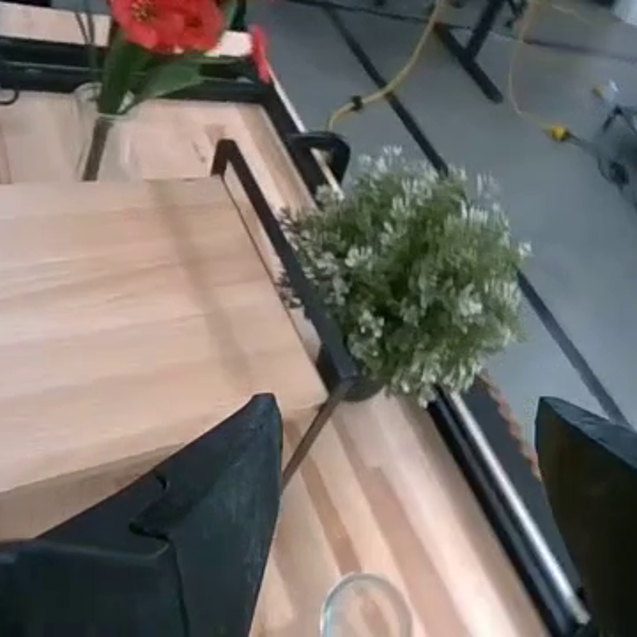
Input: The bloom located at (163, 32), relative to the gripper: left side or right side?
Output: left
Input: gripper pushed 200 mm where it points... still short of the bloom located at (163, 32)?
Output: yep
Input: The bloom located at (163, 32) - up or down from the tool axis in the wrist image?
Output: up
